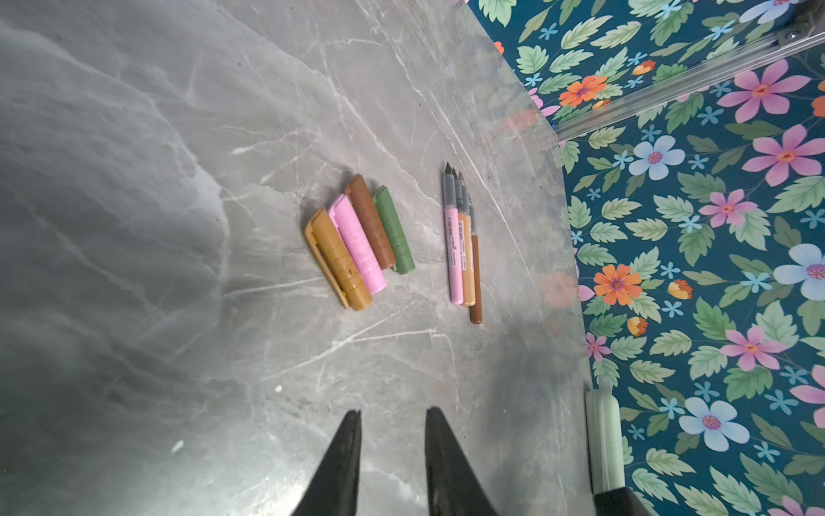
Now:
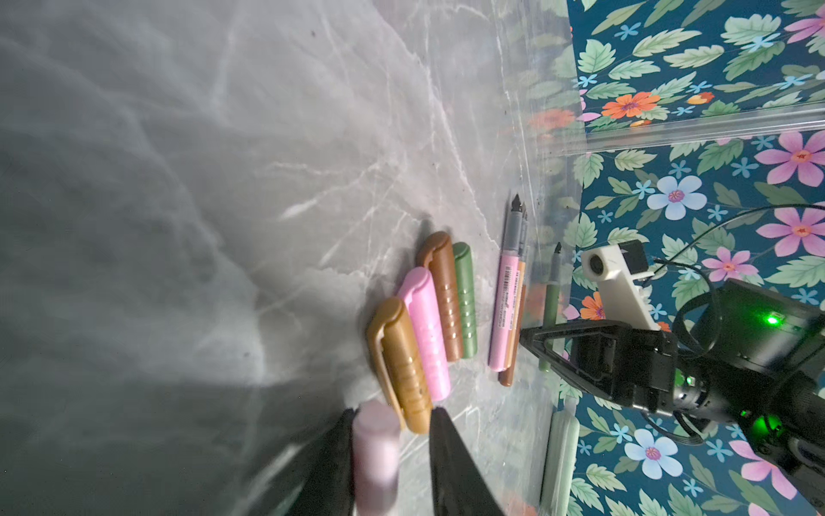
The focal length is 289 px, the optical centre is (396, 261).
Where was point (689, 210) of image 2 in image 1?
[671, 167]
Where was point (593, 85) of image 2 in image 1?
[541, 82]
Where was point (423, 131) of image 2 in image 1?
[332, 114]
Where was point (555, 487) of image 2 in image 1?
[603, 467]
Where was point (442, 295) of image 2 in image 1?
[363, 214]
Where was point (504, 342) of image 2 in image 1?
[459, 278]
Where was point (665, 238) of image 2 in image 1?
[656, 198]
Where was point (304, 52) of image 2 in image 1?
[235, 73]
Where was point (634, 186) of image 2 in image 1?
[613, 159]
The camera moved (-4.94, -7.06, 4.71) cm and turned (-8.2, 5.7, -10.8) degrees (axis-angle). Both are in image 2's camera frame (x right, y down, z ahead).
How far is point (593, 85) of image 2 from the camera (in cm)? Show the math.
Match in image 1: (541, 82)
Lens distortion: small, but non-square pixels can throw off triangulation
Depth by eye ≈ 51.6 cm
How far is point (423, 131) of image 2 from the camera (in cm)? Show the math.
Match in image 1: (332, 114)
Lens distortion: small, but non-square pixels can throw off triangulation
Depth by eye ≈ 11.8 cm
